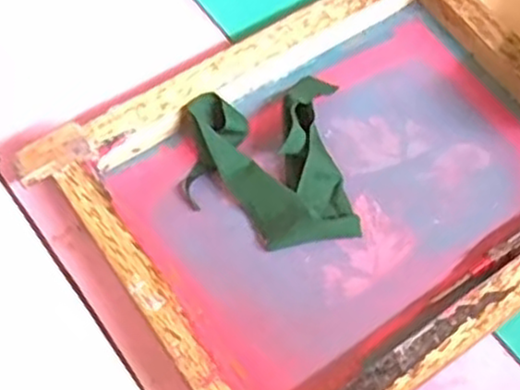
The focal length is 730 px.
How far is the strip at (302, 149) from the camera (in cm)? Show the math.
Opposite edges: (181, 183), (343, 183)
Physical span ≈ 15.5 cm
Apparent span = 343 - 181 = 162 px
Depth = focal length * physical span / apparent span = 730 * 15.5 / 162 = 69.8 cm
